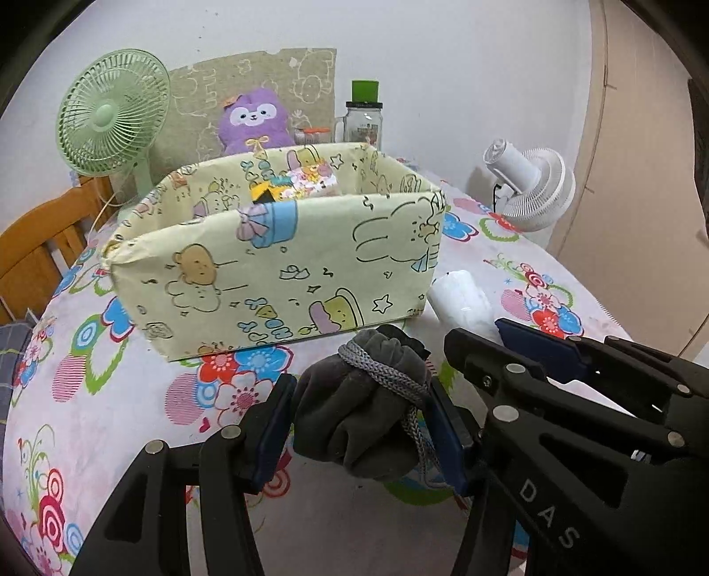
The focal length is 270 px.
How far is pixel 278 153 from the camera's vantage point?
213mm

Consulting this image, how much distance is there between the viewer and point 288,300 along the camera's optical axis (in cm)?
14.6

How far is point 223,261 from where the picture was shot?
0.376 ft

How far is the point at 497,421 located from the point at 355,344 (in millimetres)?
58

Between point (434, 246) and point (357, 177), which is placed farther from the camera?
point (357, 177)

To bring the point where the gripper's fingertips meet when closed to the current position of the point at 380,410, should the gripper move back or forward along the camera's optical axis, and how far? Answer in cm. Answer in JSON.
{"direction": "back", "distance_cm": 4.2}

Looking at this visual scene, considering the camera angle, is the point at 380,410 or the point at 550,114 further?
the point at 550,114

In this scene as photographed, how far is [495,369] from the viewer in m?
0.088

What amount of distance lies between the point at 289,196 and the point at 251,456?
187 millimetres

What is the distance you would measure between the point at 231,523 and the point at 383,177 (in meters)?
0.217

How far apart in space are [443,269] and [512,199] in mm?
604

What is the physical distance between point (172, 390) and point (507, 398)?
18.7 centimetres

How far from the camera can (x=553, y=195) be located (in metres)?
0.520

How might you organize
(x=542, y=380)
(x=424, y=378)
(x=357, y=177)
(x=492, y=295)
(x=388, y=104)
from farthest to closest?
1. (x=388, y=104)
2. (x=357, y=177)
3. (x=492, y=295)
4. (x=424, y=378)
5. (x=542, y=380)

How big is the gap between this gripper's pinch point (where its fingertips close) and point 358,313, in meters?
0.053

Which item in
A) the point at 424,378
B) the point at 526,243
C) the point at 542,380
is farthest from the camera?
the point at 526,243

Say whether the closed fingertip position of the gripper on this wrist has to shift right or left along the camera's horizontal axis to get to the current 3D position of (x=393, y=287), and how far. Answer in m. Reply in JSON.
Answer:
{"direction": "right", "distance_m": 0.022}

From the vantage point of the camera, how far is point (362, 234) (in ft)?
0.429

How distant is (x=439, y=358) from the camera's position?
175 mm

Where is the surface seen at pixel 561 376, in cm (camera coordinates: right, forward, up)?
(9.0, 9.3, -3.0)

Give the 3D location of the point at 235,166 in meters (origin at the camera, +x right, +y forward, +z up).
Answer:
(-0.110, 0.206, 0.130)

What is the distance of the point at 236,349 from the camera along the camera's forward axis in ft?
0.550

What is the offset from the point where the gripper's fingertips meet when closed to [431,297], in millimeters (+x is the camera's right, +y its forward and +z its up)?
(41, 15, 41)

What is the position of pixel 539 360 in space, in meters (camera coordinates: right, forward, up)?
(0.084, 0.104, -0.024)

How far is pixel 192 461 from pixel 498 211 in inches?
32.55

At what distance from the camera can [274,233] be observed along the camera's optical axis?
4.54 inches

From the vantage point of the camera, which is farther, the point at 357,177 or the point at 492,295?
the point at 357,177
